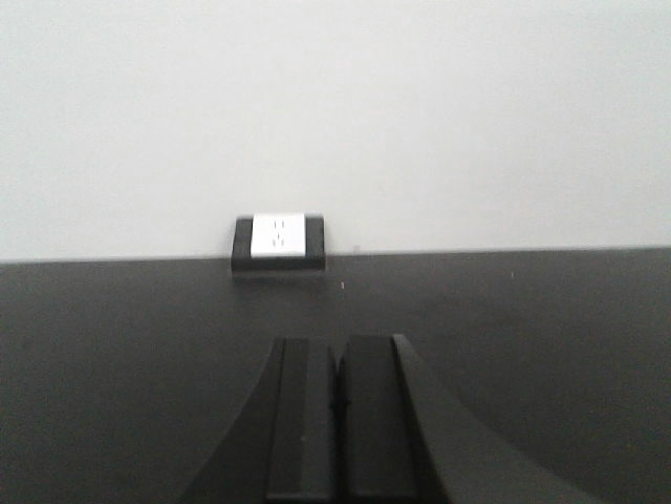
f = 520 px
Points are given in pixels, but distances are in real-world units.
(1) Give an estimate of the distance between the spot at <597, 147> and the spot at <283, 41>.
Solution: 21.1in
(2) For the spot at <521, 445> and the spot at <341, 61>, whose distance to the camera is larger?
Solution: The spot at <341, 61>
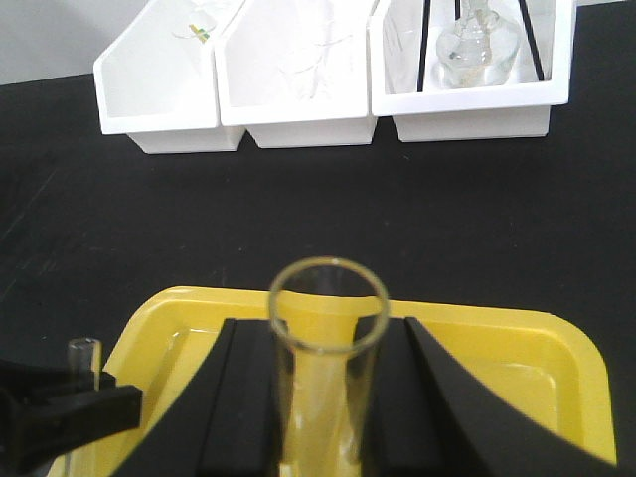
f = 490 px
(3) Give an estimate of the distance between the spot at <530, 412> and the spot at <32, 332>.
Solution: 16.9in
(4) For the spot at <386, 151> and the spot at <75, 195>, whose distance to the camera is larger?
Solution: The spot at <75, 195>
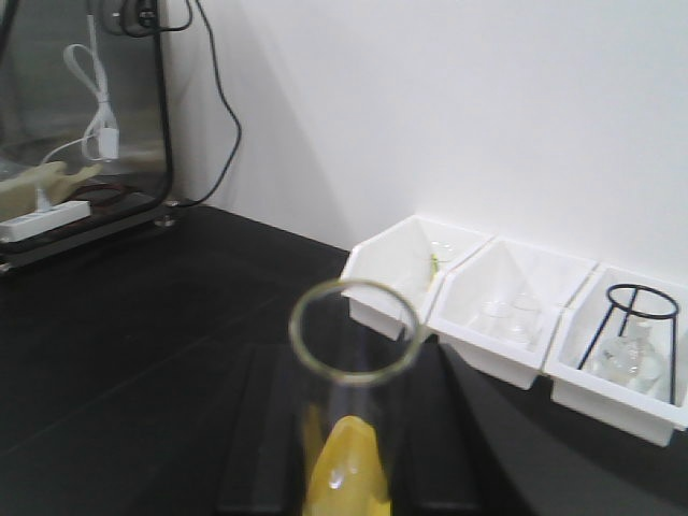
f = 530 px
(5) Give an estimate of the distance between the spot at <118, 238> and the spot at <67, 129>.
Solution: 9.6in
